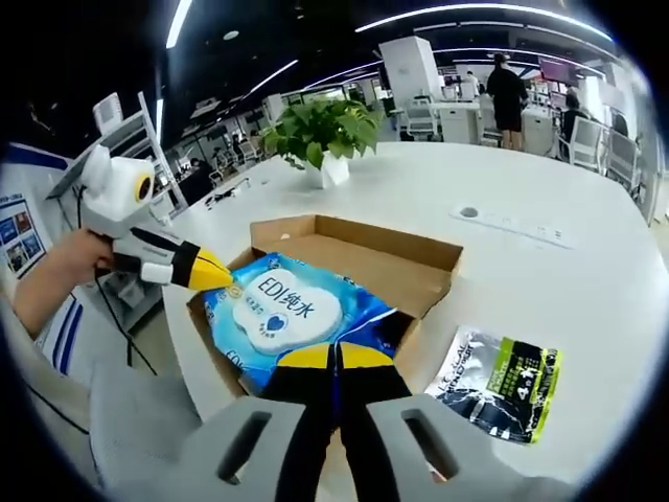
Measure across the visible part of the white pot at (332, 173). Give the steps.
True span ≈ 14.1 cm
Edge pixels: (308, 177), (347, 162)
Span in the image = √((347 - 308)² + (177 - 162)²) = 42 px
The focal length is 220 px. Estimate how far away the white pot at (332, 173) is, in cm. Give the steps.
Distance from the camera = focal length · true span / span in the image = 220 · 14.1 / 42 = 73.9 cm
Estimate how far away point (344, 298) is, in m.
0.17
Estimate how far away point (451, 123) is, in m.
2.27
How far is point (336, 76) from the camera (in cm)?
477.4
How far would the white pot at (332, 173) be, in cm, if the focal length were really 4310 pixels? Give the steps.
Distance from the camera = focal length · true span / span in the image = 4310 · 14.1 / 42 = 1446.9 cm
